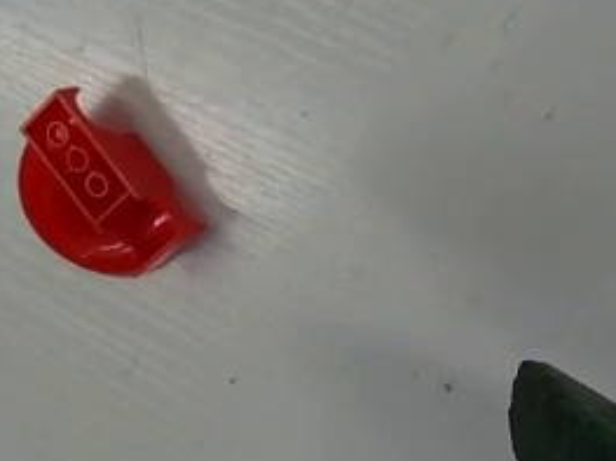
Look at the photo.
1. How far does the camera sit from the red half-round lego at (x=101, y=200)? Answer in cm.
23.1cm
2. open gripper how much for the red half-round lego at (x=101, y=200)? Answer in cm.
5.0cm
